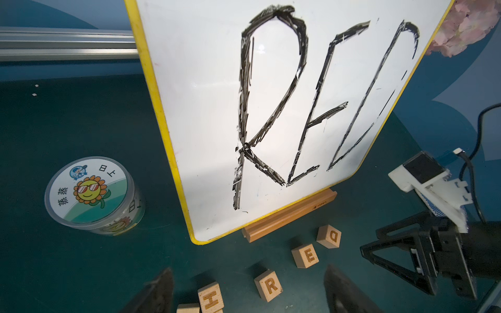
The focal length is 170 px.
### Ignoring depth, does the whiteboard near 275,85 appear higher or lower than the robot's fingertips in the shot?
Higher

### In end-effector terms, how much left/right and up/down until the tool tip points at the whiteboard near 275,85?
1.0 inches right, then 3.2 inches up

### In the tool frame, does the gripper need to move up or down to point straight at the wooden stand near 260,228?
Down

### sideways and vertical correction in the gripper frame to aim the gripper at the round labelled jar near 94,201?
6.9 inches left, then 1.3 inches down

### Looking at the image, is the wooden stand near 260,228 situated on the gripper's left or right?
Right

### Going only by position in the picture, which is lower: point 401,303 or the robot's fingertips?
Point 401,303

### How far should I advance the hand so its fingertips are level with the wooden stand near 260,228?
About 5.5 inches

